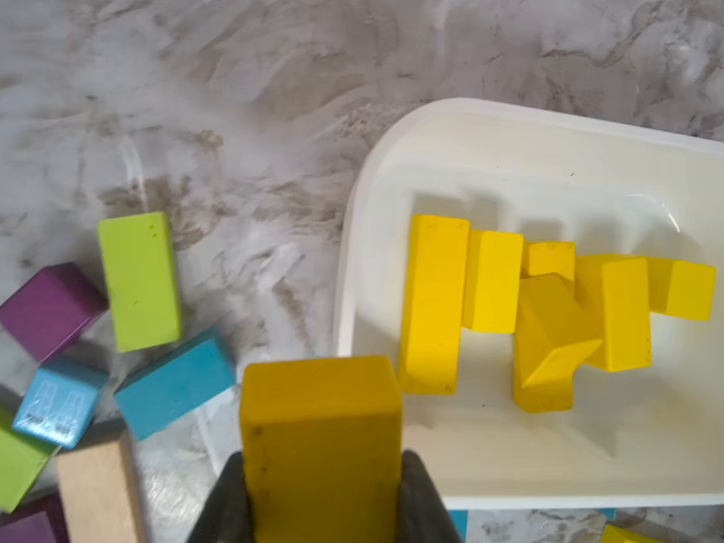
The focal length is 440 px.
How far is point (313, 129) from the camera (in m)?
0.233
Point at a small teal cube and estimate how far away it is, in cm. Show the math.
Position in the image: (63, 394)
Edge pixels: (29, 388), (91, 416)
Apparent size = √((91 - 29)² + (416 - 388)²) = 68 px
Real size ≈ 2.9 cm
Depth = focal length · real size / apparent size = 440 · 2.9 / 68 = 18.8 cm
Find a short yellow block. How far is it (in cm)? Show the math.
Position in the image: (495, 251)
Edge pixels: (465, 280), (518, 284)
Apparent size = √((518 - 465)² + (284 - 280)²) = 53 px
Real size ≈ 2.7 cm
Depth = focal length · real size / apparent size = 440 · 2.7 / 53 = 22.4 cm
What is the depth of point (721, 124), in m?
0.281
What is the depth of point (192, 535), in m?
0.072
